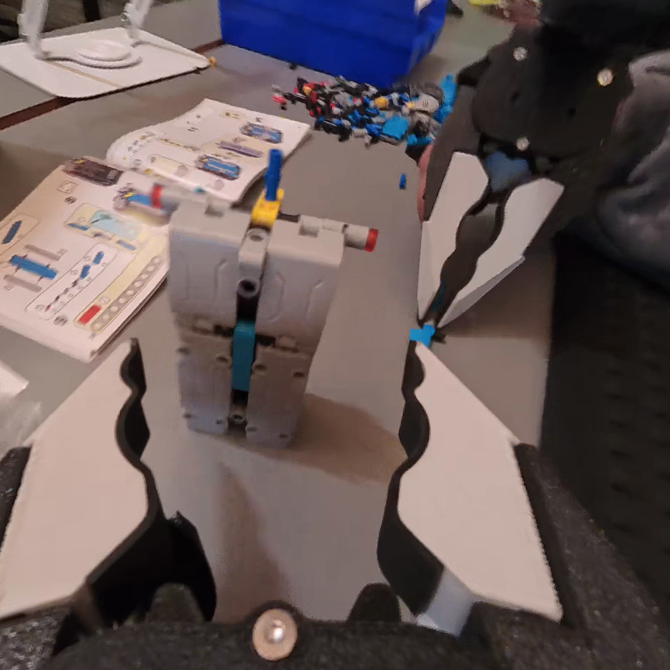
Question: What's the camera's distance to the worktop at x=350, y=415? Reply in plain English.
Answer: In camera coordinates, the worktop at x=350, y=415 has a depth of 22.5 cm.

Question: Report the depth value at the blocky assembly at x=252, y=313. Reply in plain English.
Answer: The blocky assembly at x=252, y=313 lies at roughly 14.2 cm from the camera.

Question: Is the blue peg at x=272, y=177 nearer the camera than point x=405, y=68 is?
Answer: Yes.

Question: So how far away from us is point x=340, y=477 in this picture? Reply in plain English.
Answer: The depth of point x=340, y=477 is 19.8 cm.

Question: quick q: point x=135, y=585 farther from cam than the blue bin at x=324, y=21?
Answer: No.

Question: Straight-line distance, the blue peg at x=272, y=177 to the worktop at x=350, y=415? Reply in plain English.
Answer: Straight-line distance, the blue peg at x=272, y=177 to the worktop at x=350, y=415: 13.4 cm.

